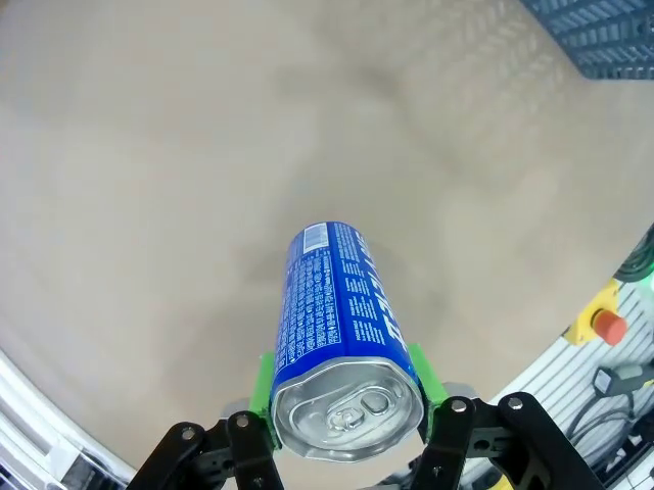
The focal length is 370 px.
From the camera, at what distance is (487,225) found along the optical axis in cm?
26.1

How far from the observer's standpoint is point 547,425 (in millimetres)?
88

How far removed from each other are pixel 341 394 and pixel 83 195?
24.7cm

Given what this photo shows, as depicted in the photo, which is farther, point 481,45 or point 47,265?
point 47,265

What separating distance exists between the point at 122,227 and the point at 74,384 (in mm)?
182

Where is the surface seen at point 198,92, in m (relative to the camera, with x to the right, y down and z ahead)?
(-0.087, -0.107, 0.225)

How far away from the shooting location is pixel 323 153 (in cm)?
24.1

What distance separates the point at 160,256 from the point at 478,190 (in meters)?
0.238

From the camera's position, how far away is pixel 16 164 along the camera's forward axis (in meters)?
0.227

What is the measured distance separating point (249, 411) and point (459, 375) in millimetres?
242

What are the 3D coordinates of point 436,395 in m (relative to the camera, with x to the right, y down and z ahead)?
(0.035, 0.047, 0.111)

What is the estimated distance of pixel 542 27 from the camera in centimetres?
21.7

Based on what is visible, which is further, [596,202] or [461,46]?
[596,202]

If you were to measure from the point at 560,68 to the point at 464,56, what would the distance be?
0.088 m

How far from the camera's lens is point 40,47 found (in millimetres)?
201

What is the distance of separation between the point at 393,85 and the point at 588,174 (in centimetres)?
18.1

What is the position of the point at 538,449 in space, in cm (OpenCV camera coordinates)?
(5.8, 5.5, 8.0)

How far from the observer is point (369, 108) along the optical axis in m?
0.234

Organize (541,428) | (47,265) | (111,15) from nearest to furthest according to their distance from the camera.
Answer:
(541,428), (111,15), (47,265)

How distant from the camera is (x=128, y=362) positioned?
0.282 metres

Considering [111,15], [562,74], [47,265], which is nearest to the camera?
[111,15]

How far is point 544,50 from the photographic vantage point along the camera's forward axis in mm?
223

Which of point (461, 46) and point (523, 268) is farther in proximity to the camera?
point (523, 268)
